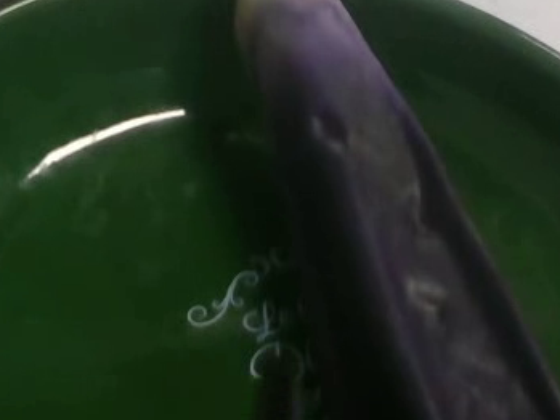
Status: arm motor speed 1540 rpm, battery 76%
### I'd like the distance from the camera to point column 413, row 246. Round it. Tell me briefly.
About 8 in from the camera.

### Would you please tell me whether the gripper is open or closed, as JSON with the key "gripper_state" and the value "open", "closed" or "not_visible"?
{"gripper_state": "not_visible"}

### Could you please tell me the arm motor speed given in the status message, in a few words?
1540 rpm

### Which is more close to camera, point column 539, row 117 or the green plate near column 21, row 319? Tell me briefly.
The green plate near column 21, row 319, it seems.

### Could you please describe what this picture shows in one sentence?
A long, dark purple object that looks like an eggplant, with some dents on its surface, is seen close up over a glossy green plate or bowl with pale curling decoration.

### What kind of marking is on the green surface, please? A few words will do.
Pale, curly scroll-like swirls

### Does the gap between the lens and point column 466, row 69 exceed 22 in?
No

